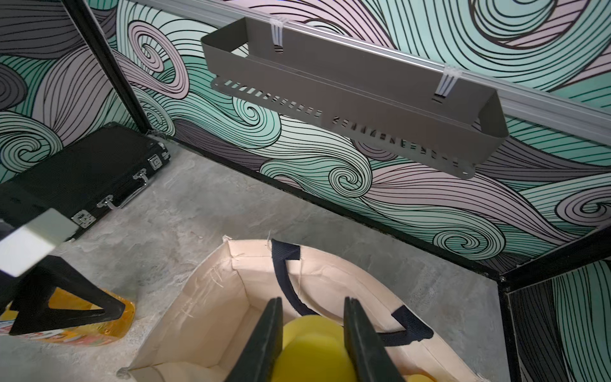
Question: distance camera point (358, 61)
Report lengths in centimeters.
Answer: 34.3

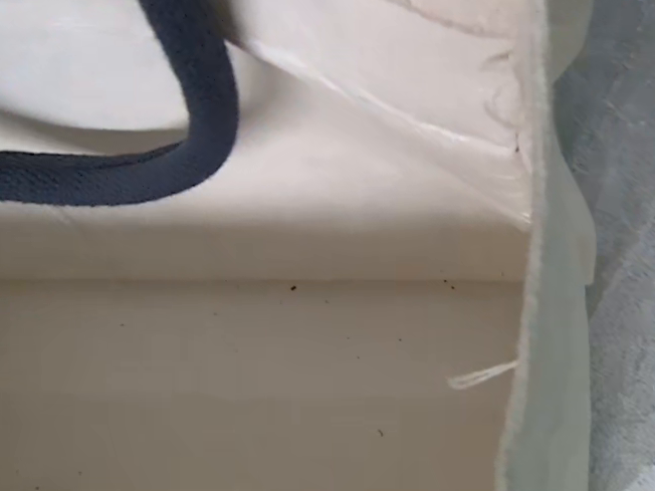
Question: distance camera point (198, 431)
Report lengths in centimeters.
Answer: 34.7

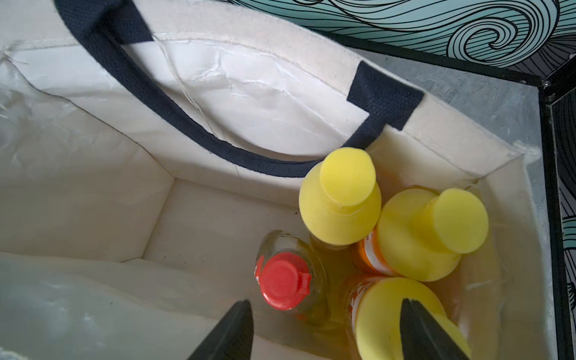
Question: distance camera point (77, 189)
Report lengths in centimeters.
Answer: 25.6

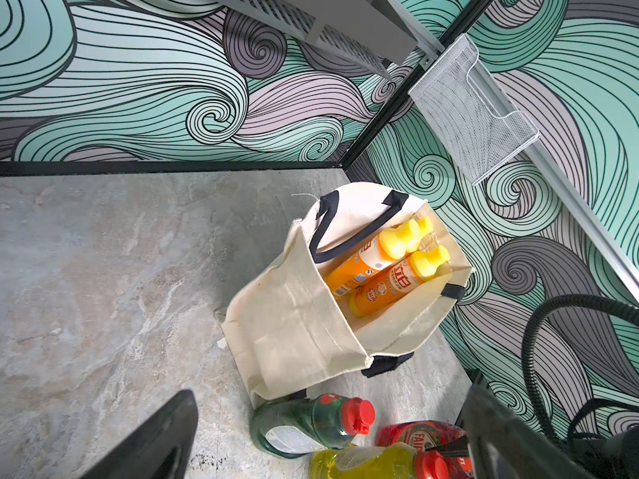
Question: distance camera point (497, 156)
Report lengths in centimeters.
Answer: 58.4

